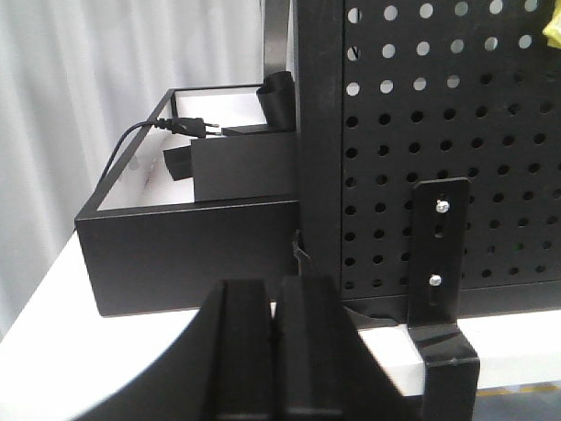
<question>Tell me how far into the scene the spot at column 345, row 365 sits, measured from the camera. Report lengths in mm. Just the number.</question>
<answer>75</answer>
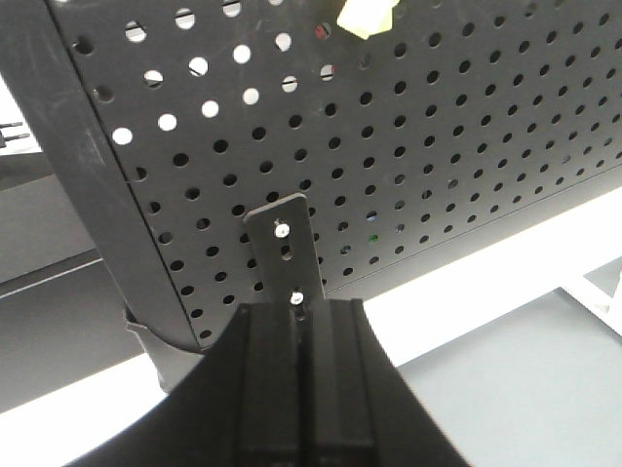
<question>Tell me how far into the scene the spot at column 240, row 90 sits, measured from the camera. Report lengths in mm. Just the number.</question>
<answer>173</answer>
